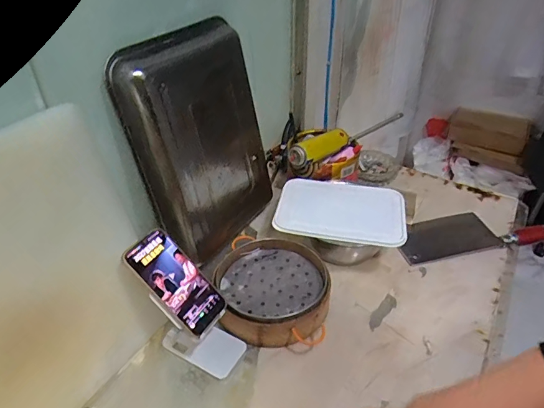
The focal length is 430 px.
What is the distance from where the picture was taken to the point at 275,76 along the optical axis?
99.5 centimetres

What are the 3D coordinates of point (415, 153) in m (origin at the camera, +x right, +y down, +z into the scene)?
(0.641, -0.224, 1.906)

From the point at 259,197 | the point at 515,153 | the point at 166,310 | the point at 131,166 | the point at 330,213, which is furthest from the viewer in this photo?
the point at 515,153

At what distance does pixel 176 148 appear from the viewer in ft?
1.989

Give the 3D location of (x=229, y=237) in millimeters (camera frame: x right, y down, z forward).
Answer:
(-75, 60, 753)

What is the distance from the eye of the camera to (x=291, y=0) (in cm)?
91.5

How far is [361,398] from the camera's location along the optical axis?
54.9cm

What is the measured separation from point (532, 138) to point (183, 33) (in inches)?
56.67

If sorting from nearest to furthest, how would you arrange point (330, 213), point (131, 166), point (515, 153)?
point (131, 166), point (330, 213), point (515, 153)

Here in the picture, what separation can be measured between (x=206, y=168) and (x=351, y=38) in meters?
0.687

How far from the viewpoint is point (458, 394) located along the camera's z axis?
36.1 cm

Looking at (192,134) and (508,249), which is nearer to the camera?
(192,134)

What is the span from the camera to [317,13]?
3.113 feet

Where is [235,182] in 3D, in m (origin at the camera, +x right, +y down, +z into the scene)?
(-0.062, -0.037, 0.726)

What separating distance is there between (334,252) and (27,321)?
464 mm

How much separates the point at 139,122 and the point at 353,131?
738mm

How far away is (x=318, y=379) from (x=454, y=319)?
236 millimetres

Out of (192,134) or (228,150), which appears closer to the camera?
(192,134)

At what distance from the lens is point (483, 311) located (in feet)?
2.166

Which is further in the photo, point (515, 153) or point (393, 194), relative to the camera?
point (515, 153)

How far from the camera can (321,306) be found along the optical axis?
60.5cm

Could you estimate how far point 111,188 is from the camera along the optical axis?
54.4 cm

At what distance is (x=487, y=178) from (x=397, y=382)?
5.012 ft
